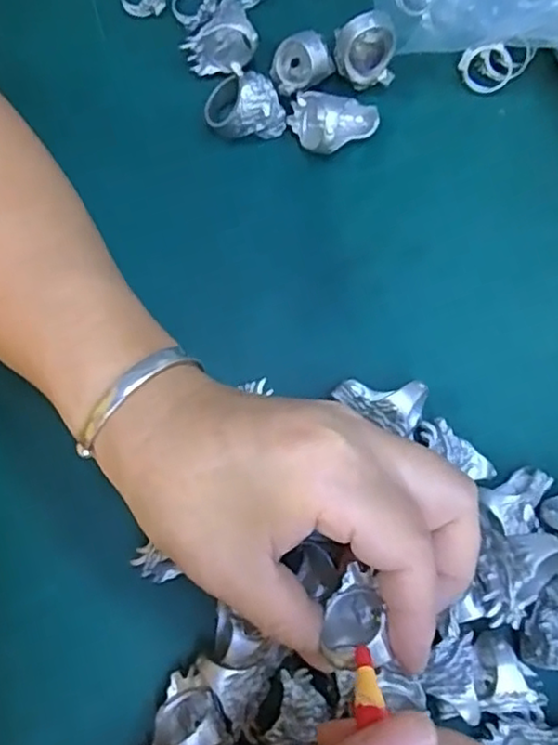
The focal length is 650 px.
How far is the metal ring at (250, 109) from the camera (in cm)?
29.5
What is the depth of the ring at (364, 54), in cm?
29.4
